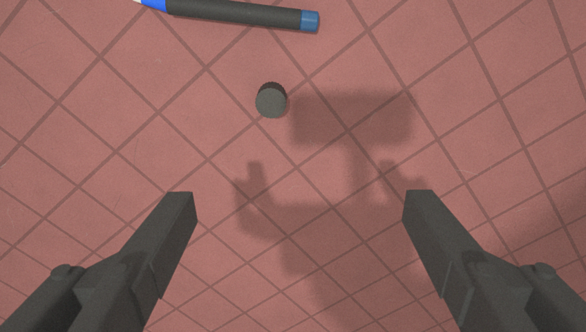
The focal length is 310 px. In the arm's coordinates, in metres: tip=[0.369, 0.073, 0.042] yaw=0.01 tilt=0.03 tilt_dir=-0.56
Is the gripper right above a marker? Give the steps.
Marker: at (240, 13)
Spot straight below the gripper: (293, 108)
Gap right in the picture ≈ -0.034 m
Gap up in the picture ≈ 0.067 m
Picture right, in the arm's axes = (cos(yaw), sin(yaw)) = (cos(0.01), sin(0.01)) = (1.000, 0.010)
Picture up, in the arm's axes = (-sin(yaw), cos(yaw)) = (-0.010, 1.000)
Move = gap right × picture right + gap up × picture up = -0.034 × (1.000, 0.010) + 0.067 × (-0.010, 1.000) = (-0.035, 0.067) m
Target = tip + move = (0.369, 0.073) + (-0.035, 0.067) = (0.334, 0.140) m
Distance to move = √((-0.035)² + 0.067²) = 0.076 m
Lined up (within 0.02 m)? 0.076 ≥ 0.02, so no
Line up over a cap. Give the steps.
Cap: at (271, 99)
Spot straight below the gripper: (293, 108)
Gap right in the picture ≈ -0.016 m
Gap up in the picture ≈ 0.013 m
Picture right, in the arm's axes = (cos(yaw), sin(yaw)) = (cos(0.01), sin(0.01)) = (1.000, 0.010)
Picture up, in the arm's axes = (-sin(yaw), cos(yaw)) = (-0.010, 1.000)
Move = gap right × picture right + gap up × picture up = -0.016 × (1.000, 0.010) + 0.013 × (-0.010, 1.000) = (-0.016, 0.013) m
Target = tip + move = (0.369, 0.073) + (-0.016, 0.013) = (0.353, 0.086) m
Distance to move = √((-0.016)² + 0.013²) = 0.021 m
Already lined up (within 0.02 m)? 0.021 ≥ 0.02, so no
